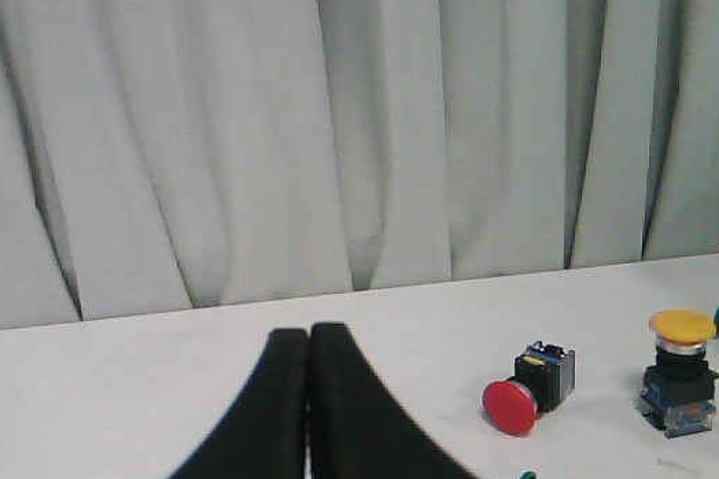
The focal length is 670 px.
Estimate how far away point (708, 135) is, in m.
0.646
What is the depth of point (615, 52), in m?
0.610
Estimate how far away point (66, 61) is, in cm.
57.9
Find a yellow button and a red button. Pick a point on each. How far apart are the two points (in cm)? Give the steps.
Yellow button: pixel (684, 327), depth ≈ 43.4 cm
Red button: pixel (509, 405), depth ≈ 45.6 cm
Gap across the image ≈ 11.9 cm
Depth gap = 45.6 - 43.4 = 2.2 cm
Distance = √(gap across the image² + depth gap²) = √(11.9² + 2.2²) = 12.1 cm
